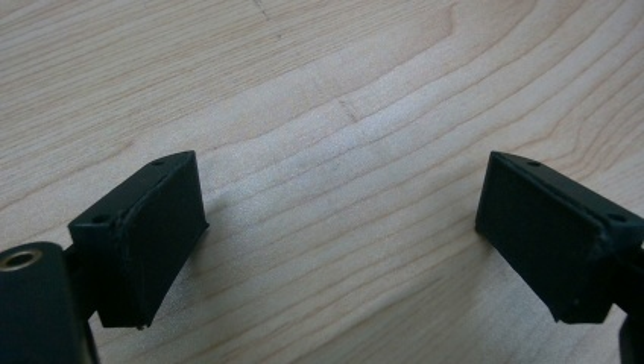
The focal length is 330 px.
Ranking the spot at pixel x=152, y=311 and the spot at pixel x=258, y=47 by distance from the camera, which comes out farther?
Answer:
The spot at pixel x=258, y=47.
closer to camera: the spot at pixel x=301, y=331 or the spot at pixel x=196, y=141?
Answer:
The spot at pixel x=301, y=331.
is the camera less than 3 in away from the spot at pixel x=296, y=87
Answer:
No.
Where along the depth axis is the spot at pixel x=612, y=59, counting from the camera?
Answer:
5.4 in.
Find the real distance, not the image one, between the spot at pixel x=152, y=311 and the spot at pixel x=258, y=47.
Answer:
4.0 in.
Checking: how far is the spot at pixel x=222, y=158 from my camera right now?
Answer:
4.5 in.
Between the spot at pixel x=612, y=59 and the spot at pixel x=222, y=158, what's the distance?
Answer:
6.4 in.
